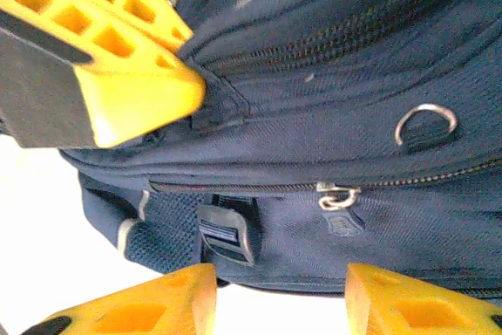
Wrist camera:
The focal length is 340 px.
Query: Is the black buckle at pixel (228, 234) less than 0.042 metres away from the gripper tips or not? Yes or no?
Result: no
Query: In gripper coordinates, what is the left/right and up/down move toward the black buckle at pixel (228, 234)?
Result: left: 0.025 metres, then down: 0.038 metres
